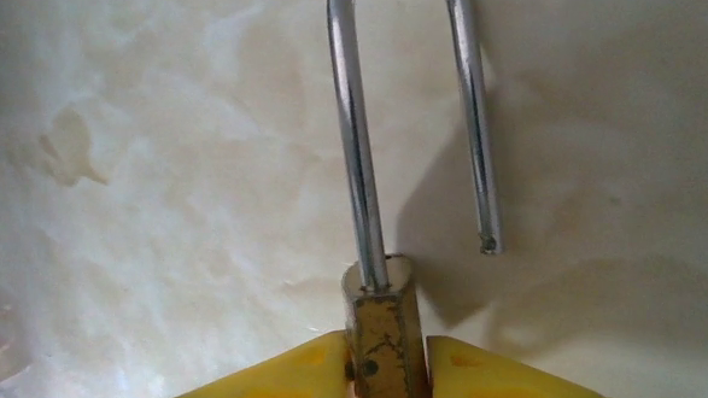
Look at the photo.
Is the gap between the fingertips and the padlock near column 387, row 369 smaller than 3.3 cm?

Yes

